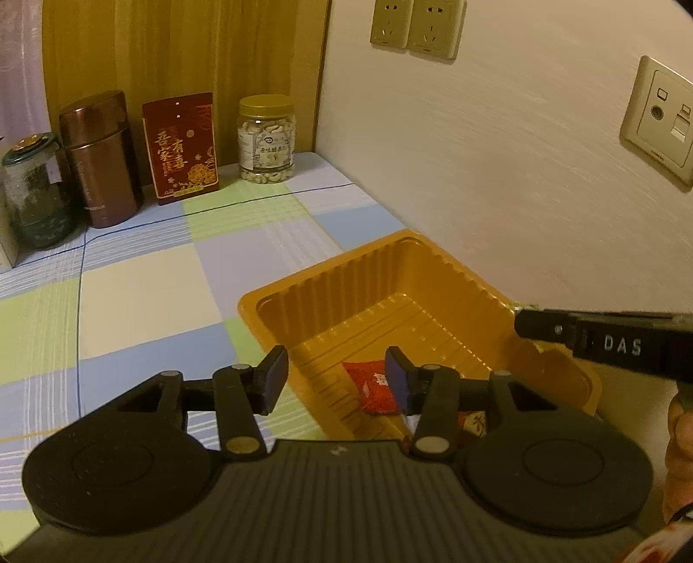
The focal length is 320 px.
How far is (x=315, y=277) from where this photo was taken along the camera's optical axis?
28.2 centimetres

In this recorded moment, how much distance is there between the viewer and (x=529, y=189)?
0.950 feet

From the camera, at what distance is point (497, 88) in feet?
0.91

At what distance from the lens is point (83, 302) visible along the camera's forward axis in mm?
301

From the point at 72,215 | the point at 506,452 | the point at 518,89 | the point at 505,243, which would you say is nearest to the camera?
the point at 506,452

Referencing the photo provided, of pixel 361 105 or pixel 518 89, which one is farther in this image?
pixel 361 105

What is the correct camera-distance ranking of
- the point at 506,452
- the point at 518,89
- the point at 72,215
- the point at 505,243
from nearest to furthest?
the point at 506,452
the point at 518,89
the point at 505,243
the point at 72,215

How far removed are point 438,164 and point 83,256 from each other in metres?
0.51

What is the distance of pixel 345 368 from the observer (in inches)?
10.40

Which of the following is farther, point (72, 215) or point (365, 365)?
point (72, 215)

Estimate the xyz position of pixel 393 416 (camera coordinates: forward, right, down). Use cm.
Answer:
(25.4, 4.8, 12.0)

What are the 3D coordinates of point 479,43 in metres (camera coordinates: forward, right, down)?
(0.269, 0.160, -0.258)

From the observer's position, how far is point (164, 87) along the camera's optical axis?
410 mm

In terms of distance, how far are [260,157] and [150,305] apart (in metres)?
0.29

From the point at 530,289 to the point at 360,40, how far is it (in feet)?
1.48

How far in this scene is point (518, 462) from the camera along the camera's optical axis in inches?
1.94

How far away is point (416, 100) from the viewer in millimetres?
384

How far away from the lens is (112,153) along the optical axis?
356 millimetres

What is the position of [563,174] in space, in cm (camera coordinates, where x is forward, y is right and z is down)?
(24.9, 22.1, -9.7)

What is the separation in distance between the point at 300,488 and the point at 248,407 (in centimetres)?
3.2

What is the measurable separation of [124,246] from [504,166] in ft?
1.61

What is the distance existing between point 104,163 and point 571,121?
567 millimetres

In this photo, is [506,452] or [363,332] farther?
[363,332]
